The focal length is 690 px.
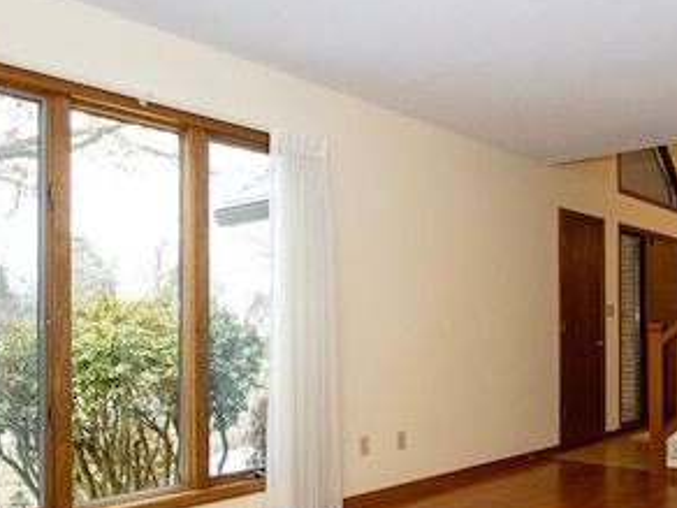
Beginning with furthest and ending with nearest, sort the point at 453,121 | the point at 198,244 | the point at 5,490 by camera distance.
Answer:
the point at 453,121, the point at 198,244, the point at 5,490

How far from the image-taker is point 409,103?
4703 mm

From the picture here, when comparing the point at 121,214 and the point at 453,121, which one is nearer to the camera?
the point at 121,214

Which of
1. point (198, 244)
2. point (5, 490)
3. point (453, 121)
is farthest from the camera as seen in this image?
point (453, 121)

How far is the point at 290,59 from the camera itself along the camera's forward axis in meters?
4.10

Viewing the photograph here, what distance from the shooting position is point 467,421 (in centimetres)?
516

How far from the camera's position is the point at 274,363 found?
3.98m

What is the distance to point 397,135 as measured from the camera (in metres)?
4.93

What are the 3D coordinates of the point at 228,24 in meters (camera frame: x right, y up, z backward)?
(-0.49, 1.09, -3.70)

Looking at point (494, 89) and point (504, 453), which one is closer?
point (494, 89)

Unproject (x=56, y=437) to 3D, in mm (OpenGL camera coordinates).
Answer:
(-1227, -844, -3390)

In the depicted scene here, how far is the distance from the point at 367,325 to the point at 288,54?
66.5 inches

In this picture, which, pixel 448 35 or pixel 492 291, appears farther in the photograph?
pixel 492 291

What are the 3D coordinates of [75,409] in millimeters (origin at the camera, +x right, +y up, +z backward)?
(-1192, -748, -3528)

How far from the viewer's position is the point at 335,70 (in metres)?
4.22

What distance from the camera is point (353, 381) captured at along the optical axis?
446 centimetres

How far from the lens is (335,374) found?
4194mm

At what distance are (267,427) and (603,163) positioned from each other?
4.52 metres

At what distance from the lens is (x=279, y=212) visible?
4094mm

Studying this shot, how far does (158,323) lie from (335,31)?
1.74m

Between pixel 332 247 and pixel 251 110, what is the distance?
2.90ft

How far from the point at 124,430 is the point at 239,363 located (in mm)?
690

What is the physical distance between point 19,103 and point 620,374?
5.63 m
